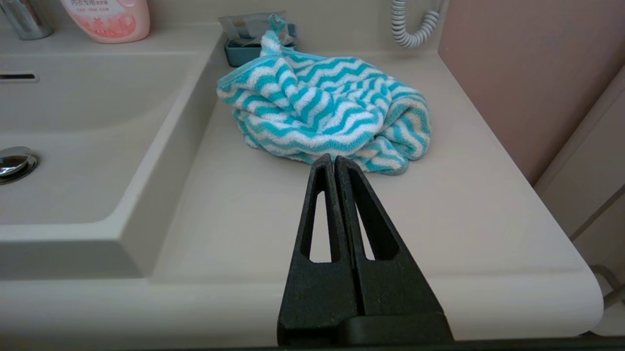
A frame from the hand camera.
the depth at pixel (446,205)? ~31.9 cm.
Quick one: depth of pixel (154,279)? ~28.1 cm.
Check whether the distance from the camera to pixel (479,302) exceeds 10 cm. Yes.
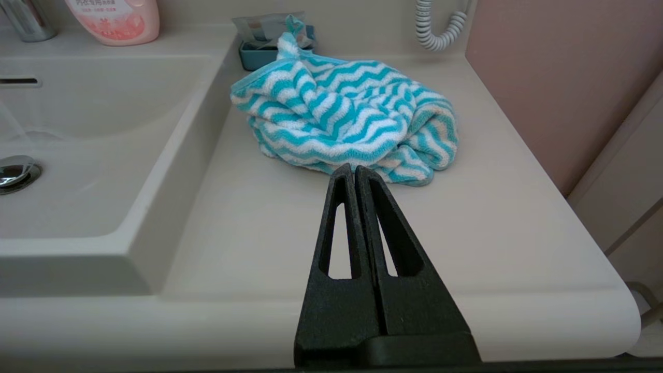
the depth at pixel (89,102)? ~46.6 cm.
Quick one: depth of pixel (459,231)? ~30.9 cm.
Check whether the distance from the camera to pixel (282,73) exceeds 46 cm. No.
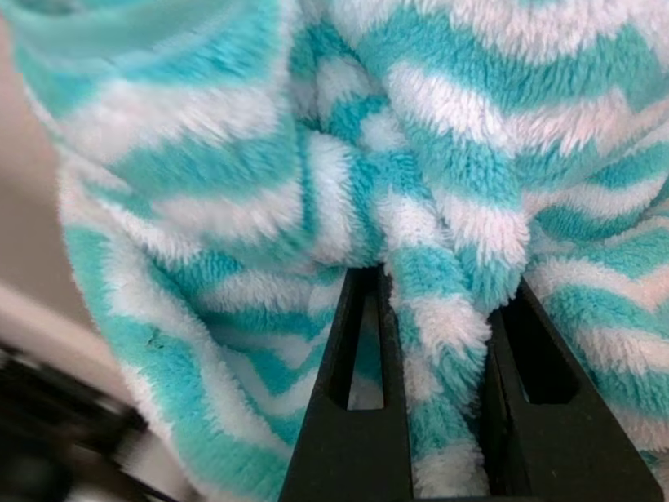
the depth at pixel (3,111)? ~42.2 cm.
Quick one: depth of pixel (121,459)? ~44.4 cm.
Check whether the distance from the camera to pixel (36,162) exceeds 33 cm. Yes.
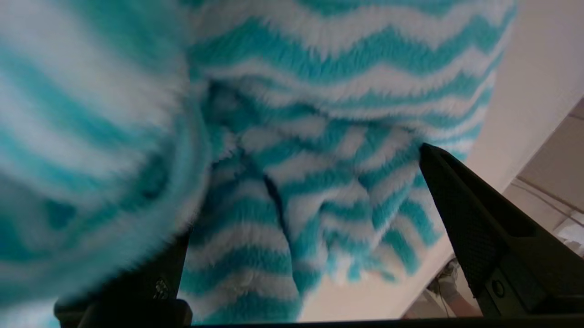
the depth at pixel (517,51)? ~15.4 cm.
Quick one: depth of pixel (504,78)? ~16.3 cm.
